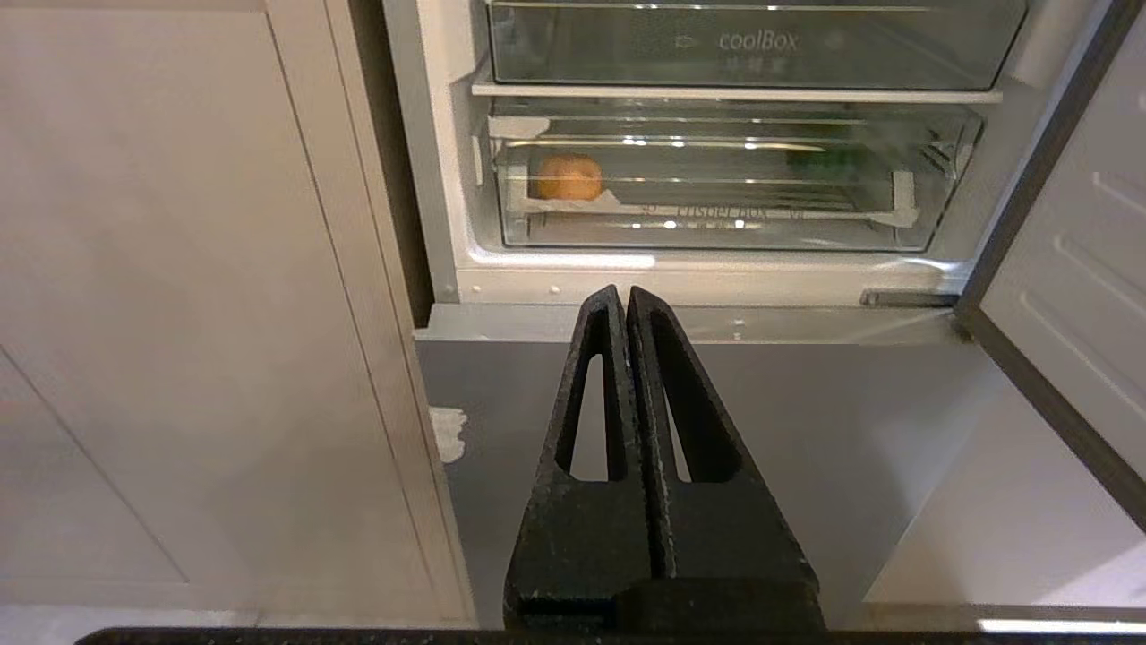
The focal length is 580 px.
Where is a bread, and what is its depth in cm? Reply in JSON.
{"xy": [570, 171], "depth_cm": 57.3}
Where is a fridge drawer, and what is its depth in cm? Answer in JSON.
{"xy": [798, 43], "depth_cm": 48.2}
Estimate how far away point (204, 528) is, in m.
0.969
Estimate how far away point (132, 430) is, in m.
0.817
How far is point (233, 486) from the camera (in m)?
0.894
